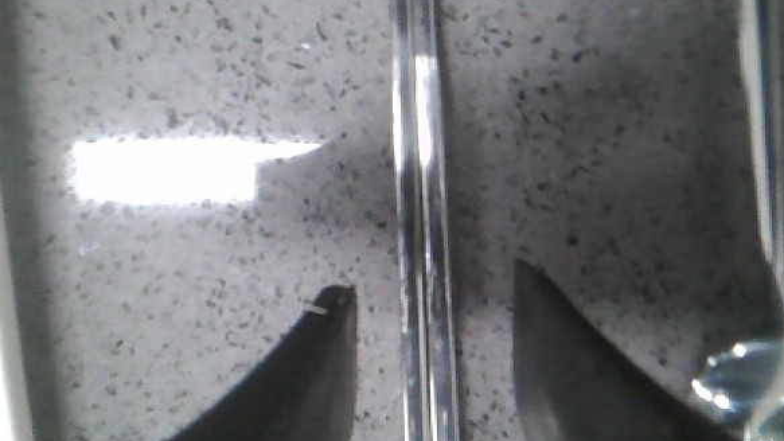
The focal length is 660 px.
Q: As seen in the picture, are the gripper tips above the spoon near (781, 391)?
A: yes
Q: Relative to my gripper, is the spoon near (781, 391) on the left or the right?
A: right
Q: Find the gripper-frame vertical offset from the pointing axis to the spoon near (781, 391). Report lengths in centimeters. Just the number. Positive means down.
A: 3.6
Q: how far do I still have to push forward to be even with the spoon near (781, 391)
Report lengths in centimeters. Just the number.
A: 2.9
